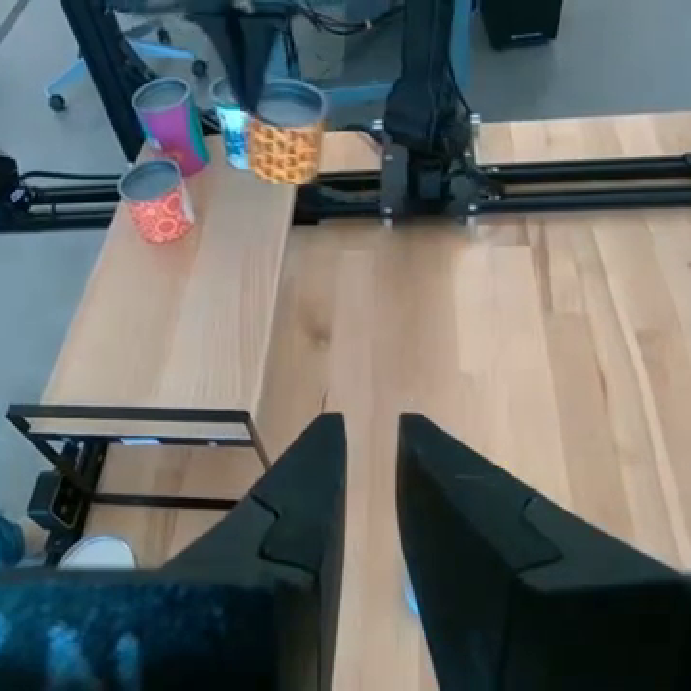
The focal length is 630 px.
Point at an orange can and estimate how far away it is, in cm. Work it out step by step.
Position in the image: (154, 198)
Opposite edges: (144, 164), (168, 241)
Apparent span = sqrt((168 - 144)^2 + (241 - 164)^2) = 81 px
Actual span ≈ 8.1 cm
Distance = focal length * actual span / apparent span = 630 * 8.1 / 81 = 63.0 cm
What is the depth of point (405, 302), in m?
0.75
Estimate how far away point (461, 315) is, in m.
0.72
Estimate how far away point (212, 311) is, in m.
0.58
